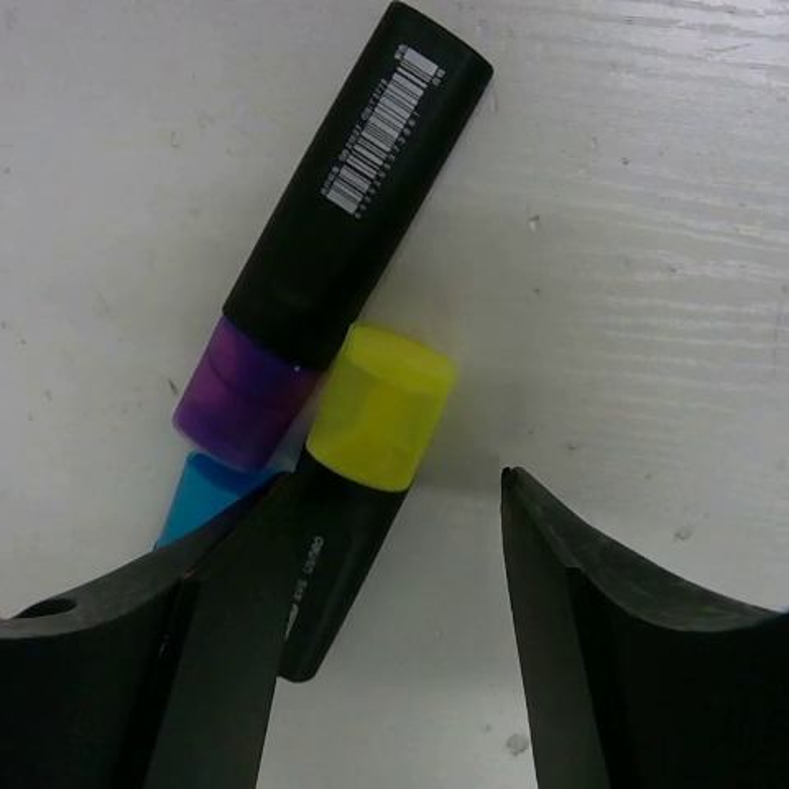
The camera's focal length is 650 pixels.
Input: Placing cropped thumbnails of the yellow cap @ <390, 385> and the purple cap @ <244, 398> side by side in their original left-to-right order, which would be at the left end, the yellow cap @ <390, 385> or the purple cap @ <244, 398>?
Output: the purple cap
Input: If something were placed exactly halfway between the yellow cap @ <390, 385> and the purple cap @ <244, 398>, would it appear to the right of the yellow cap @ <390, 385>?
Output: no
